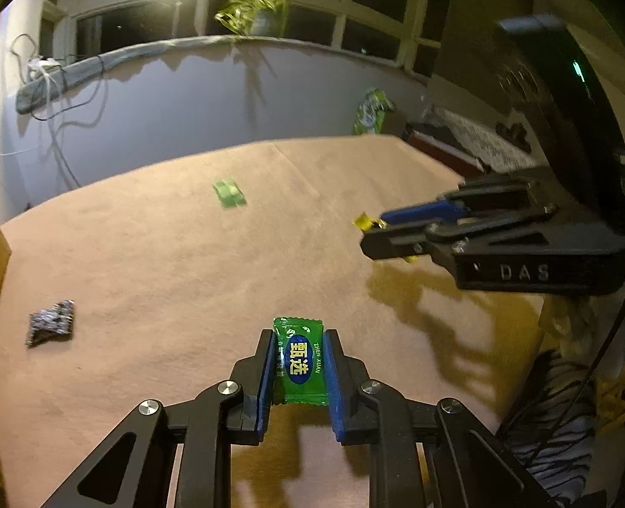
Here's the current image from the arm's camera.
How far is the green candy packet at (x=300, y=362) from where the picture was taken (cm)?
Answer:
10.5
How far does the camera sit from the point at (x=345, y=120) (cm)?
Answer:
89.3
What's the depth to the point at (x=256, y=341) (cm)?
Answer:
14.0
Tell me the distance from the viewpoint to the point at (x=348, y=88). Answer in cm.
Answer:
80.0
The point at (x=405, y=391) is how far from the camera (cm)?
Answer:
12.9
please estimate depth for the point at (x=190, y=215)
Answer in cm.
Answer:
21.4
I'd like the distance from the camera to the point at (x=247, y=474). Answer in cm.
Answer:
8.6
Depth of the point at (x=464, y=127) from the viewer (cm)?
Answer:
98.8
